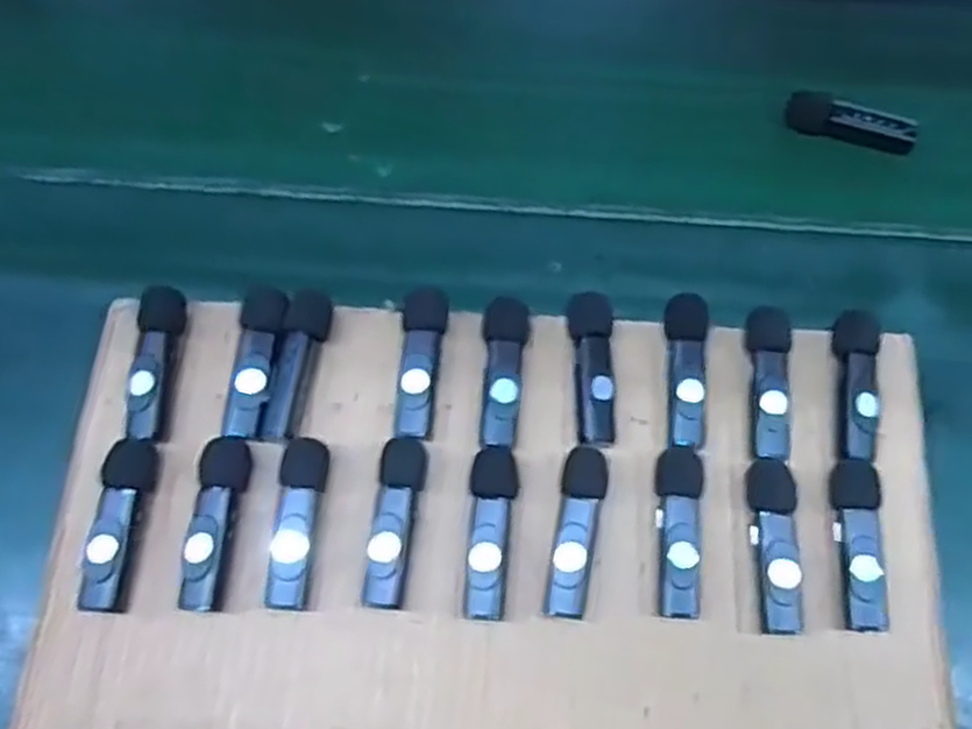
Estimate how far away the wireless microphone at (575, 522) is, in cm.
33.3
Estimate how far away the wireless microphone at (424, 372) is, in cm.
35.6
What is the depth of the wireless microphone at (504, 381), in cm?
35.6
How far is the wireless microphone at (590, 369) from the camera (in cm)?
35.8
